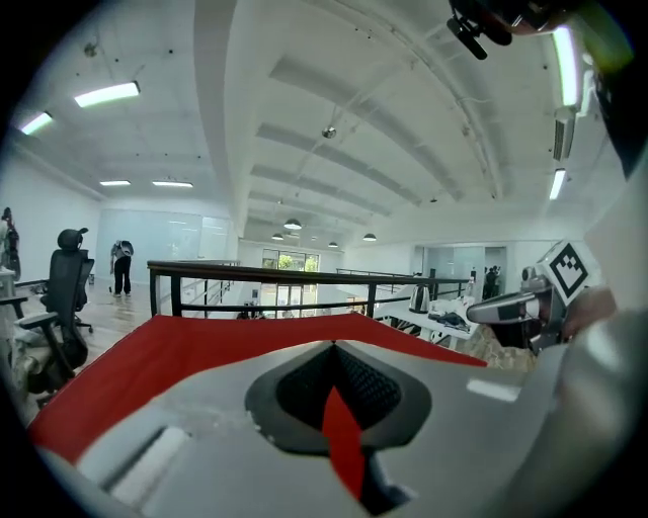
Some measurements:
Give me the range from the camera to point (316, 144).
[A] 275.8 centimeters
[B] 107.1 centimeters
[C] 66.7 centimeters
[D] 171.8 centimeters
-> [A]
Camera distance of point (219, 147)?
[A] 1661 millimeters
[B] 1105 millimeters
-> [B]
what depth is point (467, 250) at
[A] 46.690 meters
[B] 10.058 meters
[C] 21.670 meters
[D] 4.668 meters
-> [D]
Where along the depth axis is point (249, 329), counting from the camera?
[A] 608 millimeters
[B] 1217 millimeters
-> [A]
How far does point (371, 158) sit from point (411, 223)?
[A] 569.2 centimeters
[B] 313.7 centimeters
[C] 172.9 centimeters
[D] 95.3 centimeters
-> [B]
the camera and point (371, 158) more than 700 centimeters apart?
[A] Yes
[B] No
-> [B]
